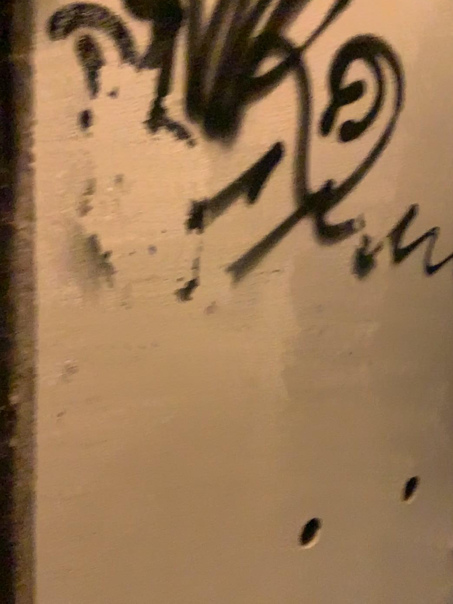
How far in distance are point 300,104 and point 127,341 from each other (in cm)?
52

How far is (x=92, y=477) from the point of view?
110 centimetres

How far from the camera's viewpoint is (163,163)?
42.5 inches

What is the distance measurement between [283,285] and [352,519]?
0.67 metres

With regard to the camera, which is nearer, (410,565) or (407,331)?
(407,331)

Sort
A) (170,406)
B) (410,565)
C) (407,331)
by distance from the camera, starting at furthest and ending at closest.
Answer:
(410,565) → (407,331) → (170,406)

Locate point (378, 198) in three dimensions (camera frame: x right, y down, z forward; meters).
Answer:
(0.31, -0.21, 1.43)

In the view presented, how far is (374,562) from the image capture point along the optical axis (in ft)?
5.75

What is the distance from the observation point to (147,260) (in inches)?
42.7

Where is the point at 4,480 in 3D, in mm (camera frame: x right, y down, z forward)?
(-330, 267, 1021)

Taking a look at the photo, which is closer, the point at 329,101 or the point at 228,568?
the point at 329,101

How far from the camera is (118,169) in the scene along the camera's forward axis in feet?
3.36

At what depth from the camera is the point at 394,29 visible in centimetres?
135

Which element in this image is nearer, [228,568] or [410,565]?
[228,568]

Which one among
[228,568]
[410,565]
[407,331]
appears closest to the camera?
[228,568]

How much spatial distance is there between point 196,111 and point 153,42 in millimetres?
115

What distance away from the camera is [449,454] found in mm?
1889

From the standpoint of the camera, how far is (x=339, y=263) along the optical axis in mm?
1394

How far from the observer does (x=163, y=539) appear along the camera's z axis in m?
1.24

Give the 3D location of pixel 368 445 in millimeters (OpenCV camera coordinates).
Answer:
(332, 336, 1613)

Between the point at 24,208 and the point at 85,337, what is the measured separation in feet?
0.70

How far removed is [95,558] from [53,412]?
11.1 inches

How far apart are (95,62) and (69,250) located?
0.26 m
